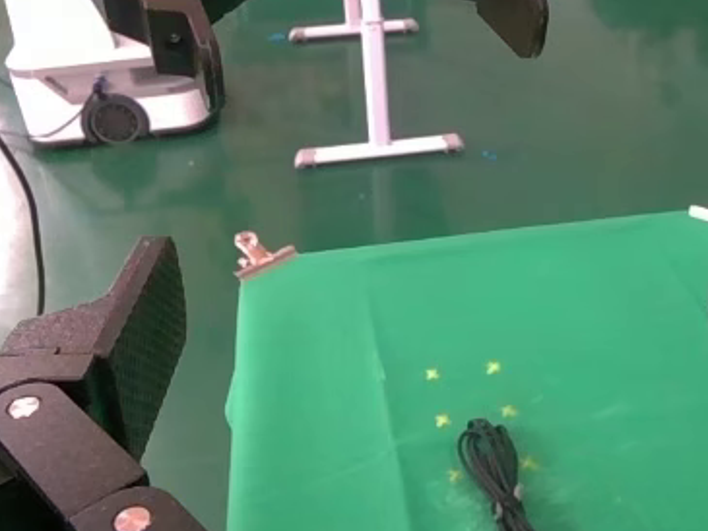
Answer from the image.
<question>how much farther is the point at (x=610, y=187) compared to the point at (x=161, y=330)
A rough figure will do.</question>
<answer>About 1189 mm.</answer>
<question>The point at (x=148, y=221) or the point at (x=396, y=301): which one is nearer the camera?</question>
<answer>The point at (x=396, y=301).</answer>
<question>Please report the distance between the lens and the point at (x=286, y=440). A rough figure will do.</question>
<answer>About 632 mm.</answer>
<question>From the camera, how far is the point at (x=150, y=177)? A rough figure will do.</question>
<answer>About 1478 mm.</answer>
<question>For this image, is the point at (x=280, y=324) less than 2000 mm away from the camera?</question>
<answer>Yes.</answer>
